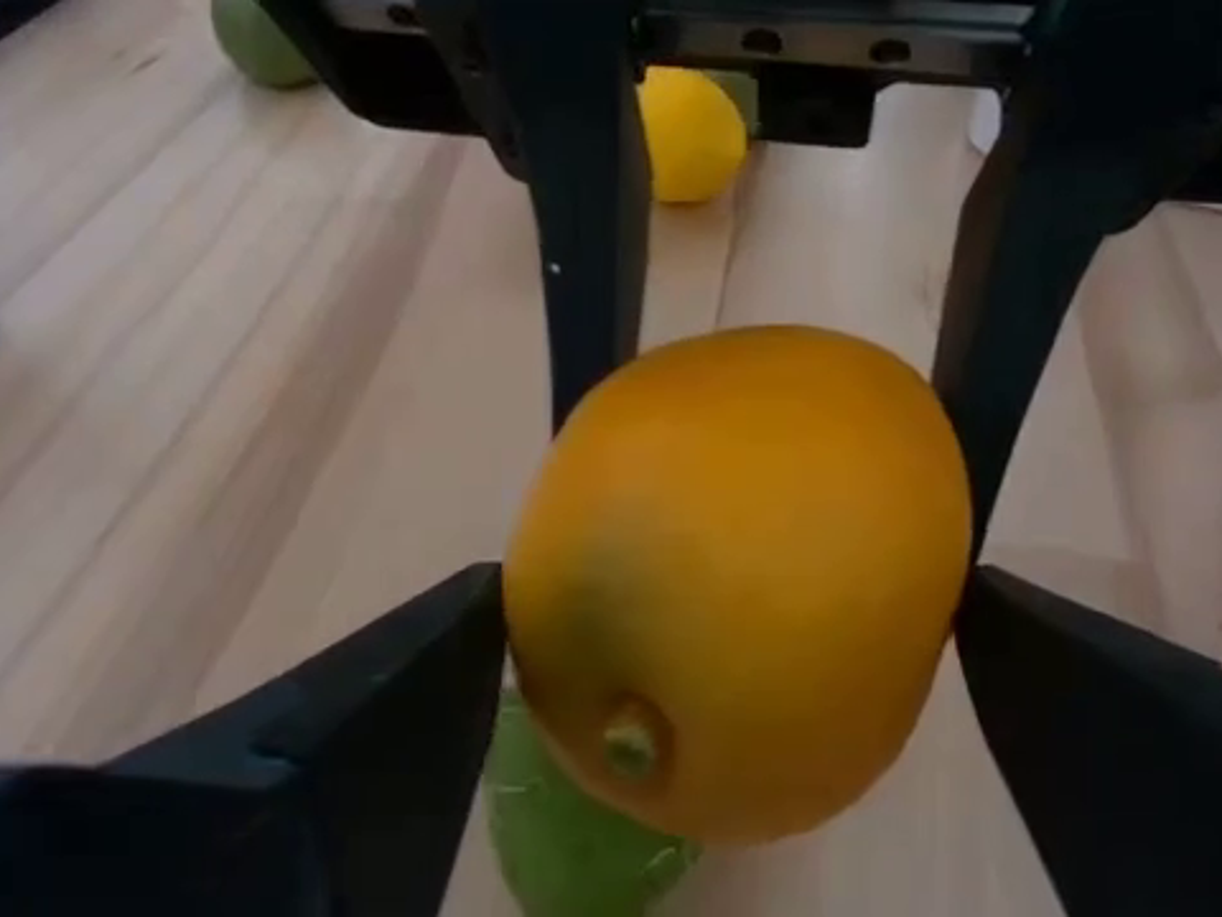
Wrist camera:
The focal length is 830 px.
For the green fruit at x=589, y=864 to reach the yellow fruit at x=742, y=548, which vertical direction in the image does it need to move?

Up

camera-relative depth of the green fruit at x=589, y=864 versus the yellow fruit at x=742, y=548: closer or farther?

Farther

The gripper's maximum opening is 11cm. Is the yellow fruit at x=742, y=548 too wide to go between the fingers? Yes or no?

No

